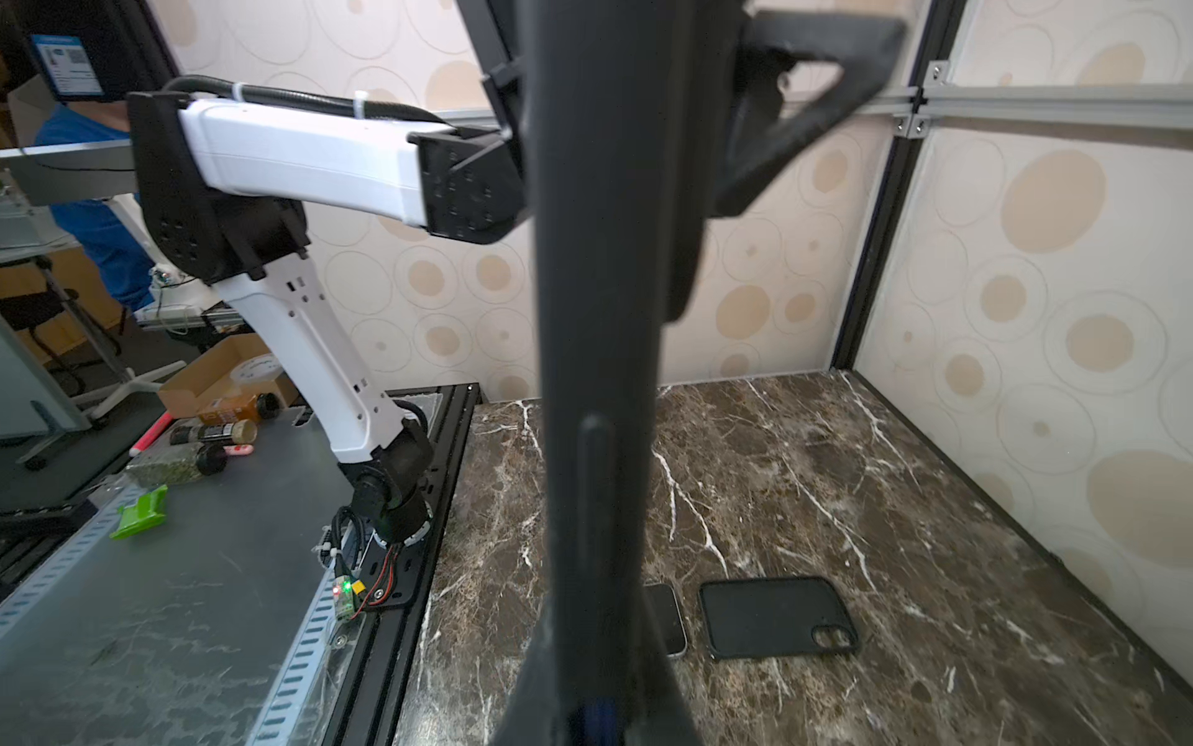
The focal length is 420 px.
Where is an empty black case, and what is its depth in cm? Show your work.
Position in the image: (775, 617)
Endpoints: (705, 621), (849, 612)
Apparent span = √((849 - 705)² + (621 - 612)²) = 144 px
Real span ≈ 15.0 cm
Depth = focal length · real span / apparent span = 420 · 15.0 / 144 = 43.8 cm
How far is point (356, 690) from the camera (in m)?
0.401
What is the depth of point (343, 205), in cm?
27.7
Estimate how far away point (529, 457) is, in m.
0.642
